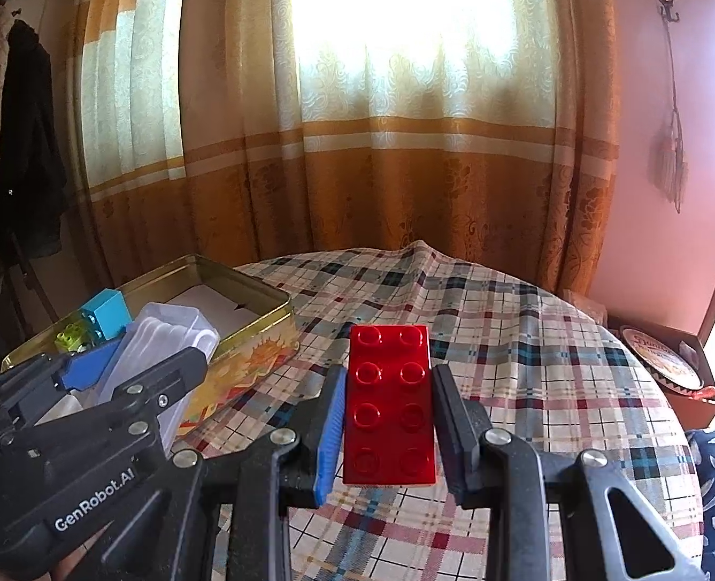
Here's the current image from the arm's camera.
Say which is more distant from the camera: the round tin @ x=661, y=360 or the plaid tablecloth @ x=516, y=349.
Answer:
The round tin.
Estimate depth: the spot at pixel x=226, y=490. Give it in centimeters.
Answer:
Around 6.5 centimeters.
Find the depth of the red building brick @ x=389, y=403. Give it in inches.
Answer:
Around 4.3 inches.
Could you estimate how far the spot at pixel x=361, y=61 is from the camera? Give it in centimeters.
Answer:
Around 55.0 centimeters.
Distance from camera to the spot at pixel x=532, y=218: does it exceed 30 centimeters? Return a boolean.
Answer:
True
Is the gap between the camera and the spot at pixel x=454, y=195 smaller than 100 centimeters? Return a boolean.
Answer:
True
